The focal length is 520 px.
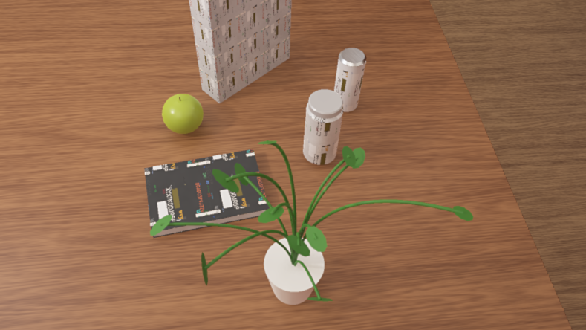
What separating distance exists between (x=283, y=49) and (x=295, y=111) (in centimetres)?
15.8

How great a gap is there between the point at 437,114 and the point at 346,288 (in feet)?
1.476

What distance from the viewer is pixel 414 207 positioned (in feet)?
3.096

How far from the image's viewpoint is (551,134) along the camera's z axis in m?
2.174

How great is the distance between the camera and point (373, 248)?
2.919 ft

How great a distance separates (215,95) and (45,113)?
13.56 inches

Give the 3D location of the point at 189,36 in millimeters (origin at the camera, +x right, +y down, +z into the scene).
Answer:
(-242, -300, 1212)

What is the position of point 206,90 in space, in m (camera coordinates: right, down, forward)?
(-0.182, -0.158, 1.092)

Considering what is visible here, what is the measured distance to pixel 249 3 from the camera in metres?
0.968

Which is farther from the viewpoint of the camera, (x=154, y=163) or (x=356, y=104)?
(x=356, y=104)

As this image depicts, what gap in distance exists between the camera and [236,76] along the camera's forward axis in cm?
107.3

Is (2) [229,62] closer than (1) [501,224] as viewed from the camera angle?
No

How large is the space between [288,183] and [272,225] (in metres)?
0.096

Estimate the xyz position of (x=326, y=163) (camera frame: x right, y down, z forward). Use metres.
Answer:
(0.064, -0.002, 0.990)

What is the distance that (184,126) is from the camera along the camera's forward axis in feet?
3.240

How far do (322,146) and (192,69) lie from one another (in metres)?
0.385

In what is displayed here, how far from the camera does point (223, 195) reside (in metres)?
0.922

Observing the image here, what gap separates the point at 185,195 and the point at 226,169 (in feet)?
0.297

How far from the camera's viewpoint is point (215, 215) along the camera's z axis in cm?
89.6

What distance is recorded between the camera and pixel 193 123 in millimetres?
992

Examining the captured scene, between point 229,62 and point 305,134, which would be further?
point 229,62
